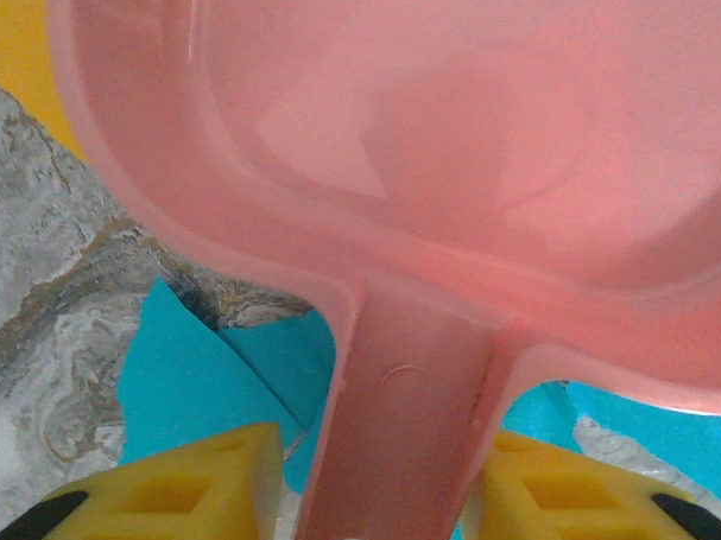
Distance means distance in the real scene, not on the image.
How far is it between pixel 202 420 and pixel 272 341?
0.030 m

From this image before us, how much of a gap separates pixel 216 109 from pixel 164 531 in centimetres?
7.8

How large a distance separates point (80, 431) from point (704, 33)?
16.8 centimetres

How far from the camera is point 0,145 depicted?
0.107 metres

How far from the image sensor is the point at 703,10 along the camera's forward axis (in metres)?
0.082

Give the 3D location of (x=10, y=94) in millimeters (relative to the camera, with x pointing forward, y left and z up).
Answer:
(104, 78, 39)

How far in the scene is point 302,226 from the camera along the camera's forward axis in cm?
9.6

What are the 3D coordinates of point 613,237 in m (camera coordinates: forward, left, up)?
(0.094, -0.051, 0.007)

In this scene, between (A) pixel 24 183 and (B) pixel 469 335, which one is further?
(A) pixel 24 183

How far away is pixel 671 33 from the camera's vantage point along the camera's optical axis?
3.31 inches

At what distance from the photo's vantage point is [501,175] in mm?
94

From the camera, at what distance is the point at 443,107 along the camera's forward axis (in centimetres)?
9.2

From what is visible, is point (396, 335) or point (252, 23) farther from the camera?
point (252, 23)

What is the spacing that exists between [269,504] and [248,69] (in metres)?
0.084

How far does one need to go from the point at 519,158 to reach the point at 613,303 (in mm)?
36

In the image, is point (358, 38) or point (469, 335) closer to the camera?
point (469, 335)

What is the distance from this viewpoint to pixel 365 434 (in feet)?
0.234

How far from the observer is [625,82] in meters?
0.087

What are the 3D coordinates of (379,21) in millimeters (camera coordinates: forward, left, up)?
(90, -4, 48)

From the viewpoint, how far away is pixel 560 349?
6.5cm

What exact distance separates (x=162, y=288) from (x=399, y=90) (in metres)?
0.070
